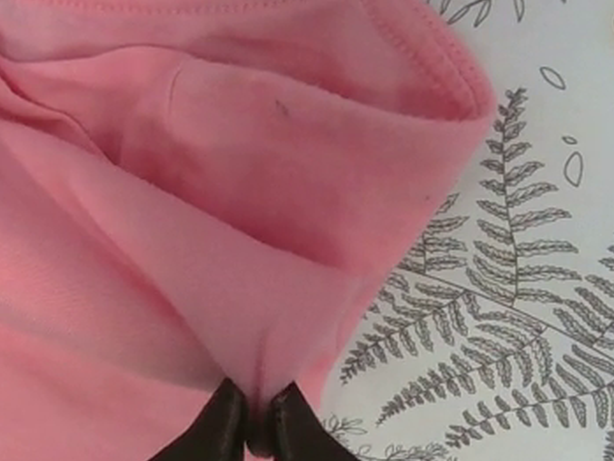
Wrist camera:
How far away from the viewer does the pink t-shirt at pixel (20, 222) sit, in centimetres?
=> 14.9 centimetres
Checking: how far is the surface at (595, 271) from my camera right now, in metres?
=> 0.177 metres
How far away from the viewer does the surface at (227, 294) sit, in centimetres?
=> 14.7 centimetres
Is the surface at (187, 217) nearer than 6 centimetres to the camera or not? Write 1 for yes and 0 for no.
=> 0
